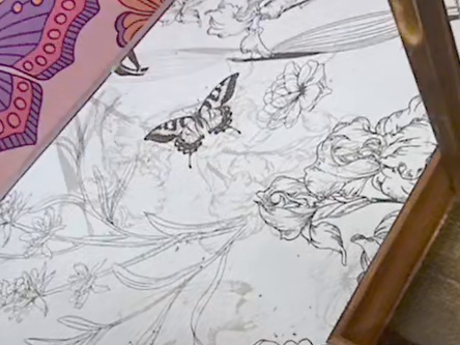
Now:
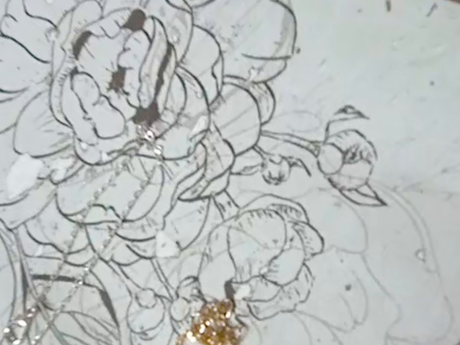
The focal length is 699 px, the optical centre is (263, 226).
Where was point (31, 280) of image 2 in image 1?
out of view
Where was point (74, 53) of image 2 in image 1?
out of view
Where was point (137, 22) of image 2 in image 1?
out of view
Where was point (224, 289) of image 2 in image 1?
out of view
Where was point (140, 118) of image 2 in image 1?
out of view
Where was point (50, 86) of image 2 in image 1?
out of view
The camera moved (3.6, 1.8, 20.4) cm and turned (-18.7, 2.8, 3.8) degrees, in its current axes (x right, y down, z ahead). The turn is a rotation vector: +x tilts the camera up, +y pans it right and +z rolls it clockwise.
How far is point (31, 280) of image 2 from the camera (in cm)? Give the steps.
In image 1: out of view, so can't triangulate
Estimated depth ≈ 19.5 cm
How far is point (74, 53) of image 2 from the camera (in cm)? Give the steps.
In image 1: out of view, so can't triangulate
Estimated depth ≈ 20.8 cm
